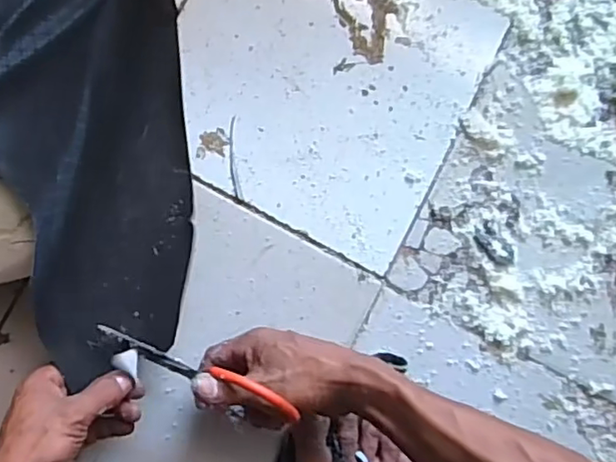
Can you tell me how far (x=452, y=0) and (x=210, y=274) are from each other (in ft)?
1.19

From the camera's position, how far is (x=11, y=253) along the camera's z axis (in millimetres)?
428

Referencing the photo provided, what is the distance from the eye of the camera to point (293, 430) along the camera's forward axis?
558mm

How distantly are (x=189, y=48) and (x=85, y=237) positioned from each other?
20.9 centimetres

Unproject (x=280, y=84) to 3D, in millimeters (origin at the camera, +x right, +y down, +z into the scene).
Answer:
(-31, -143, 570)

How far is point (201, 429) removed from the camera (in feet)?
1.82

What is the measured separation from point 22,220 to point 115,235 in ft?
0.30

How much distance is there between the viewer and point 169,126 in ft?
1.73

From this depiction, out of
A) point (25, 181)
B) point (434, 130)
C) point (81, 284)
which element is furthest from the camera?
point (434, 130)

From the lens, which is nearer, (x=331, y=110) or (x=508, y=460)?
(x=508, y=460)

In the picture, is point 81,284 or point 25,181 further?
point 81,284

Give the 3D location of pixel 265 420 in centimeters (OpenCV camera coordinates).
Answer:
(-4.0, 15.6, 50.8)

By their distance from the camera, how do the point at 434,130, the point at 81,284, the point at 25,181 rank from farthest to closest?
1. the point at 434,130
2. the point at 81,284
3. the point at 25,181

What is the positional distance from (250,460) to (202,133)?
1.015 ft

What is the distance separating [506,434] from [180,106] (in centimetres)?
36.6

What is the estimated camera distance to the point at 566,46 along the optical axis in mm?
636

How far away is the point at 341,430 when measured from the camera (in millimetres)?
556

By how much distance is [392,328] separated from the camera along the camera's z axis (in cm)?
59.2

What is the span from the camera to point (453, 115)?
60.3cm

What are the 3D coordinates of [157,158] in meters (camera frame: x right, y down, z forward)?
(-0.138, -0.066, 0.519)

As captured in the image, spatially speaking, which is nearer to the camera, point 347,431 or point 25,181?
point 25,181

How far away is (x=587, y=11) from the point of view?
64.0cm

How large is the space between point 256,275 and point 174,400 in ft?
0.45
